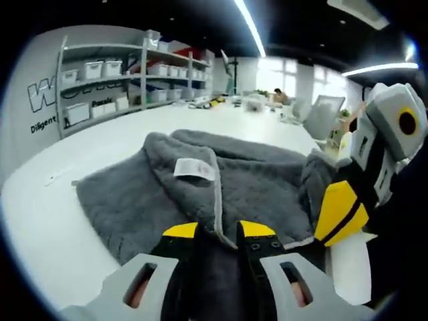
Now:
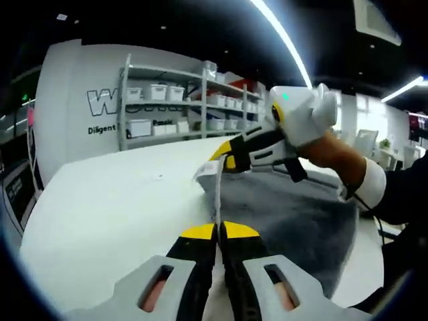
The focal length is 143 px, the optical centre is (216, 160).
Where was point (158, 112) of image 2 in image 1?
[96, 92]
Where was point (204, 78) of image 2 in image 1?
[145, 48]
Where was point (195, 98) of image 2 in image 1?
[135, 71]
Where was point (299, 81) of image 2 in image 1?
[252, 48]
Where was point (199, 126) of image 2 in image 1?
[140, 100]
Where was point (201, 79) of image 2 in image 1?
[141, 50]
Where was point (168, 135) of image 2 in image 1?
[106, 115]
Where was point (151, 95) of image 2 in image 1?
[86, 75]
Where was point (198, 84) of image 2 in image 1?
[138, 55]
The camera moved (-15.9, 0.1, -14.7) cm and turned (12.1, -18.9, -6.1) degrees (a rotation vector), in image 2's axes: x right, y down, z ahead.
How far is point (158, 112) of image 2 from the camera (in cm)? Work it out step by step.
In image 1: (96, 92)
Lens distortion: too large to triangulate
Depth ~ 251.9 cm
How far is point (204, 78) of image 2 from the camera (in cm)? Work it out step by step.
In image 1: (145, 48)
Lens distortion: too large to triangulate
Depth ~ 243.7 cm
